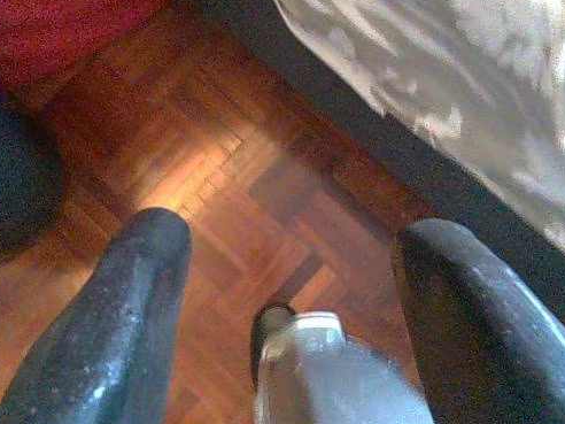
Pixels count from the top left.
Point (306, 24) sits 412 millimetres from the camera.
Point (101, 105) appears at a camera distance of 633 millimetres.
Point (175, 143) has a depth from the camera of 635 millimetres.
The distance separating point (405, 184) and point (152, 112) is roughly 363 millimetres.
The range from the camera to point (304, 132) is 641 millimetres.
